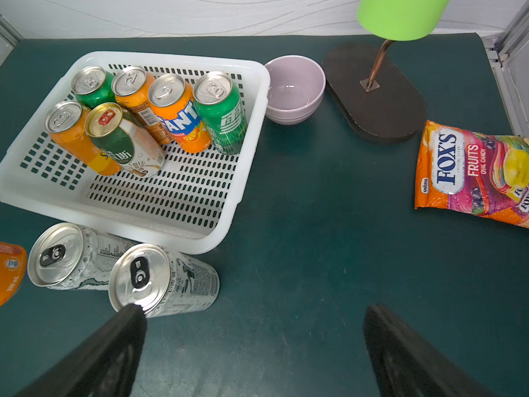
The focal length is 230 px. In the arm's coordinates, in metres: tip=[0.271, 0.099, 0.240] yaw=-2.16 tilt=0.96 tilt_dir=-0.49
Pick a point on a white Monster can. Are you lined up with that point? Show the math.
White Monster can: pixel (160, 279)
Spot straight below the gripper: (272, 319)
Gap right in the picture ~ -0.087 m
Gap up in the picture ~ 0.025 m
Picture right, in the arm's axes = (cos(yaw), sin(yaw)) = (cos(-2.16), sin(-2.16)) = (-0.556, -0.831)
Picture up, in the arm's axes = (-sin(yaw), cos(yaw)) = (0.831, -0.556)
Move = gap right * picture right + gap up * picture up = -0.087 * (-0.556, -0.831) + 0.025 * (0.831, -0.556) = (0.069, 0.058) m
Target = tip + move = (0.271, 0.099) + (0.069, 0.058) = (0.340, 0.157) m
Distance to move = sqrt(0.069**2 + 0.058**2) = 0.090 m
Lined up (within 0.02 m)? 0.090 >= 0.02, so no
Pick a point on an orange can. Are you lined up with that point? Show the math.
Orange can: pixel (171, 92)
Spot straight below the gripper: (272, 319)
Gap right in the picture ~ -0.125 m
Gap up in the picture ~ 0.257 m
Picture right, in the arm's axes = (cos(yaw), sin(yaw)) = (cos(-2.16), sin(-2.16)) = (-0.556, -0.831)
Picture up, in the arm's axes = (-sin(yaw), cos(yaw)) = (0.831, -0.556)
Move = gap right * picture right + gap up * picture up = -0.125 * (-0.556, -0.831) + 0.257 * (0.831, -0.556) = (0.283, -0.039) m
Target = tip + move = (0.271, 0.099) + (0.283, -0.039) = (0.554, 0.060) m
Distance to move = sqrt(0.283**2 + (-0.039)**2) = 0.286 m
Lined up (within 0.02 m)? 0.286 >= 0.02, so no
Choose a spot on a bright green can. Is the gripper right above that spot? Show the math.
Bright green can: pixel (219, 107)
Spot straight below the gripper: (272, 319)
Gap right in the picture ~ -0.057 m
Gap up in the picture ~ 0.229 m
Picture right, in the arm's axes = (cos(yaw), sin(yaw)) = (cos(-2.16), sin(-2.16)) = (-0.556, -0.831)
Picture up, in the arm's axes = (-sin(yaw), cos(yaw)) = (0.831, -0.556)
Move = gap right * picture right + gap up * picture up = -0.057 * (-0.556, -0.831) + 0.229 * (0.831, -0.556) = (0.222, -0.080) m
Target = tip + move = (0.271, 0.099) + (0.222, -0.080) = (0.493, 0.019) m
Distance to move = sqrt(0.222**2 + (-0.080)**2) = 0.236 m
Lined up (within 0.02 m)? 0.236 >= 0.02, so no
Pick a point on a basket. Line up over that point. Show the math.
Basket: pixel (173, 208)
Spot straight below the gripper: (272, 319)
Gap right in the picture ~ -0.156 m
Gap up in the picture ~ 0.147 m
Picture right, in the arm's axes = (cos(yaw), sin(yaw)) = (cos(-2.16), sin(-2.16)) = (-0.556, -0.831)
Picture up, in the arm's axes = (-sin(yaw), cos(yaw)) = (0.831, -0.556)
Move = gap right * picture right + gap up * picture up = -0.156 * (-0.556, -0.831) + 0.147 * (0.831, -0.556) = (0.209, 0.048) m
Target = tip + move = (0.271, 0.099) + (0.209, 0.048) = (0.480, 0.147) m
Distance to move = sqrt(0.209**2 + 0.048**2) = 0.214 m
Lined up already (within 0.02 m)? 0.214 >= 0.02, so no
